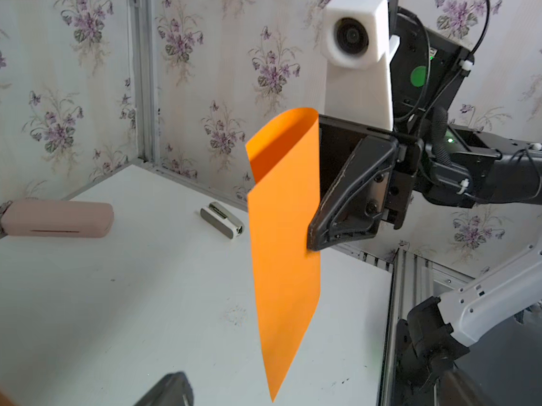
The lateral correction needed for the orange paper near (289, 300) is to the left.
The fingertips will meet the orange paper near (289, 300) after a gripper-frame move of 0.5 inches to the left, 0.8 inches down and 2.2 inches forward.
